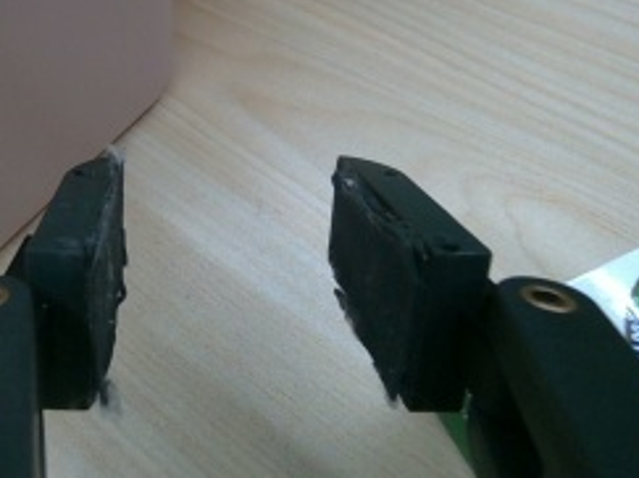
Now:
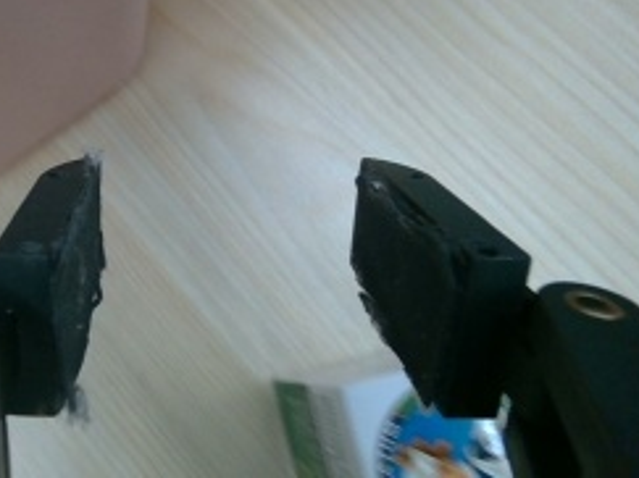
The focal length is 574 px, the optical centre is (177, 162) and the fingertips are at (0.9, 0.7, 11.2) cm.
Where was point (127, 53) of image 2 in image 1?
[158, 70]
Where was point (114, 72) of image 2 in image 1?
[146, 91]
